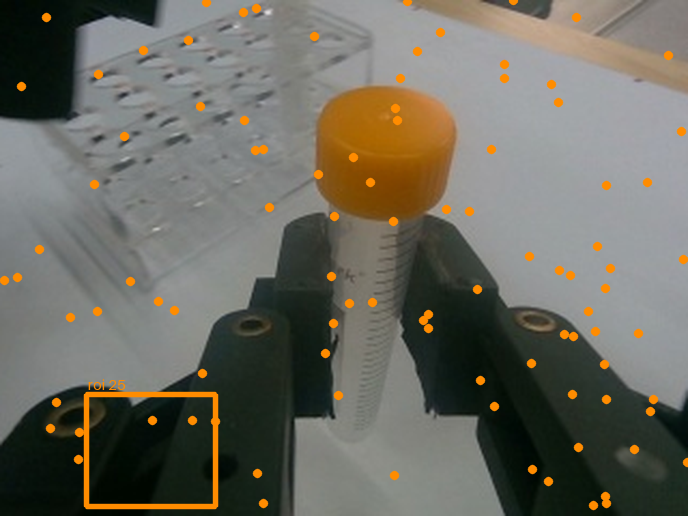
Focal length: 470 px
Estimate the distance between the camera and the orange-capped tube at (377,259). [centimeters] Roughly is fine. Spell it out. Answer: Seven centimetres
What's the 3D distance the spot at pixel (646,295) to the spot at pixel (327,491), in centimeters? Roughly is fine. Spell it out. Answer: Seventeen centimetres
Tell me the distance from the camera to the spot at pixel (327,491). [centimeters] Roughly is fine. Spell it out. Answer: Sixteen centimetres
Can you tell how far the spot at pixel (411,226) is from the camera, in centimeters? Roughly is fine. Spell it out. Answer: Seven centimetres
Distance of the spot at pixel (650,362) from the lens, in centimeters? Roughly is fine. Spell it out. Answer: Twenty centimetres
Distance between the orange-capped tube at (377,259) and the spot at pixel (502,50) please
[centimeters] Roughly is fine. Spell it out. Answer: Thirty-seven centimetres
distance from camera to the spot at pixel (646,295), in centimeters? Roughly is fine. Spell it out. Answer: Twenty-two centimetres
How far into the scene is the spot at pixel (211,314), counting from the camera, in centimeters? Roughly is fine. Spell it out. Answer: Twenty-one centimetres
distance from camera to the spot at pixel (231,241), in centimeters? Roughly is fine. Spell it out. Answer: Twenty-four centimetres
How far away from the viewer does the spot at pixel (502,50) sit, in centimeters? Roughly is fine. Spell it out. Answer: Thirty-eight centimetres
